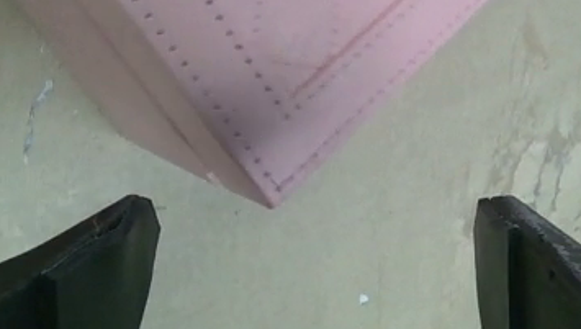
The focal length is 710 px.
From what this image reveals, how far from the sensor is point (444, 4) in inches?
8.09

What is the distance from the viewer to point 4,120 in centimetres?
25.2

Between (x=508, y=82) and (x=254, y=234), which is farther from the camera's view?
(x=508, y=82)

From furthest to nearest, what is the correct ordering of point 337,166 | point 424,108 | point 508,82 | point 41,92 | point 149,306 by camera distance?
point 508,82, point 424,108, point 337,166, point 149,306, point 41,92

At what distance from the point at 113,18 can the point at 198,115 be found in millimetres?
31

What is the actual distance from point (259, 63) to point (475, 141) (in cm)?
22.9

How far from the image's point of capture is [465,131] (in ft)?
1.229

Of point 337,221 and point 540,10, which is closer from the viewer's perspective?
point 337,221

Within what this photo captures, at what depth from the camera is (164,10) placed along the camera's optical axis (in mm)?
164

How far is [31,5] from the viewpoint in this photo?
228 mm

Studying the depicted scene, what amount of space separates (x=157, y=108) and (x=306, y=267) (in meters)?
0.156

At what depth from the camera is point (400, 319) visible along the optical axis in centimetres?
37.6

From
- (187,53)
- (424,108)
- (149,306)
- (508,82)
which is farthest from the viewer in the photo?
(508,82)

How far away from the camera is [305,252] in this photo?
0.334 meters

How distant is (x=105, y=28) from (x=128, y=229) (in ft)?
0.232

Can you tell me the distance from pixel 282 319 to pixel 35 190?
0.421ft

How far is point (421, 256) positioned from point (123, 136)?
0.177 metres

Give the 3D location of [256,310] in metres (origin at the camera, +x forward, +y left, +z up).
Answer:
(0.325, 0.014, -0.064)

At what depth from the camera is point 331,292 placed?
347 mm

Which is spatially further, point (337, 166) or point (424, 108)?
point (424, 108)

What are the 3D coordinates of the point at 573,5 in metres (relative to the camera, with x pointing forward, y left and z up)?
(0.402, -0.171, 0.095)

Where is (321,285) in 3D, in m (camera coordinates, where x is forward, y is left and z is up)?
(0.343, -0.016, -0.057)

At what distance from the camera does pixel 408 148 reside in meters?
0.354
